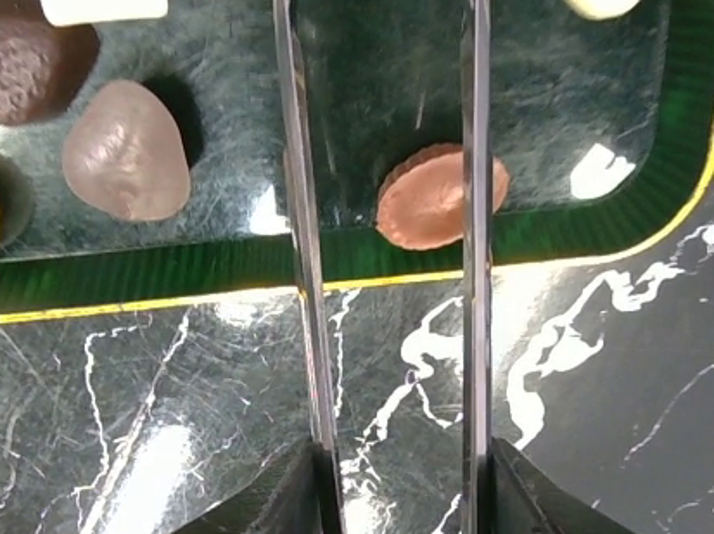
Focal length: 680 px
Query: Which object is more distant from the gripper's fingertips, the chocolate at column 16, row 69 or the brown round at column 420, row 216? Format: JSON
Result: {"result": "chocolate"}
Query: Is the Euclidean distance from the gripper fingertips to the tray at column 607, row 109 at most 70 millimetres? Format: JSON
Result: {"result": false}
